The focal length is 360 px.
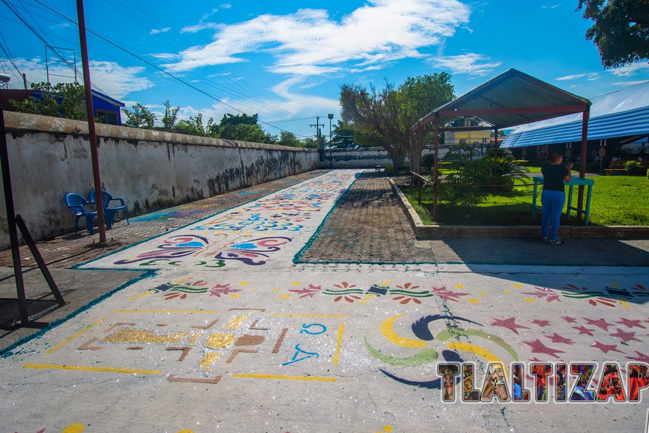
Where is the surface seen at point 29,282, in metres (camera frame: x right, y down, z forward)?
(-3.97, 0.88, 5.01)

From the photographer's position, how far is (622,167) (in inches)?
748

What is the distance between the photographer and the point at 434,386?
2604mm

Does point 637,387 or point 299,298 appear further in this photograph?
point 299,298

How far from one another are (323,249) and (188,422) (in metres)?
4.11

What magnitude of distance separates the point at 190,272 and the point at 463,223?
5.22 meters

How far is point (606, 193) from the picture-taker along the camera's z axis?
37.1 ft

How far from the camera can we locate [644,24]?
952 centimetres

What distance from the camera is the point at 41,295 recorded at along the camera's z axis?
4516 millimetres

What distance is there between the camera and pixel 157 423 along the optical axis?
235 centimetres

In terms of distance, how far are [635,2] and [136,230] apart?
14.2 metres

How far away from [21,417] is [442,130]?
9.47 m

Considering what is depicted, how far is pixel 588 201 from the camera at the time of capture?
21.2 ft

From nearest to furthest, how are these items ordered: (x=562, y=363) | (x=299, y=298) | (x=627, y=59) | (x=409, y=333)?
(x=562, y=363)
(x=409, y=333)
(x=299, y=298)
(x=627, y=59)

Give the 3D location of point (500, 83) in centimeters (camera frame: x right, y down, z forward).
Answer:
(344, -261, 678)

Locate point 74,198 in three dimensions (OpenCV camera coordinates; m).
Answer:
(-5.58, -0.44, 8.18)

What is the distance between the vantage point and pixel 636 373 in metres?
2.63

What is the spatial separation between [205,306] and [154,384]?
1338mm

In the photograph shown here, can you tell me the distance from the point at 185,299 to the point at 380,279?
239 cm

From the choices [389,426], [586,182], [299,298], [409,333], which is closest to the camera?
[389,426]

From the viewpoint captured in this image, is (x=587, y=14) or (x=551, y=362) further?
(x=587, y=14)

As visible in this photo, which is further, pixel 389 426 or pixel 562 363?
pixel 562 363

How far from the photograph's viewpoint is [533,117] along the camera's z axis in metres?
9.27
